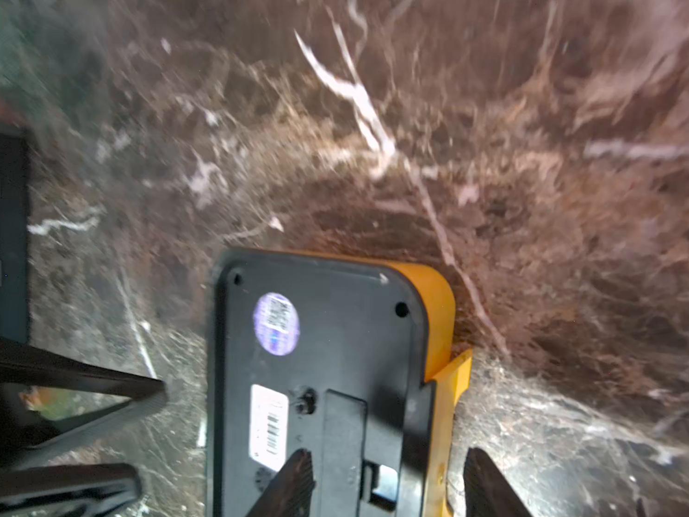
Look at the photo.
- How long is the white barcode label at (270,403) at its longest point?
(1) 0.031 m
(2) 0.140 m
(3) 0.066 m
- (1)
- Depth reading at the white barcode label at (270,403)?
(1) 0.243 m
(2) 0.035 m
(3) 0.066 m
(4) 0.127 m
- (4)
